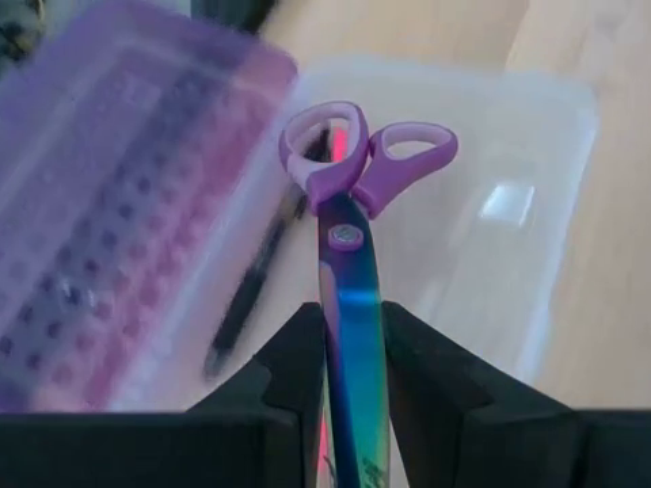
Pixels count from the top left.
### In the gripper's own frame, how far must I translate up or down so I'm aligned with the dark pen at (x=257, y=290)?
down by 3.4cm

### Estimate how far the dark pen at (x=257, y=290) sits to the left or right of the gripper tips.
left by 3.6cm

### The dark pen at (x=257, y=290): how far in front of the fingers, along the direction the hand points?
9.0cm

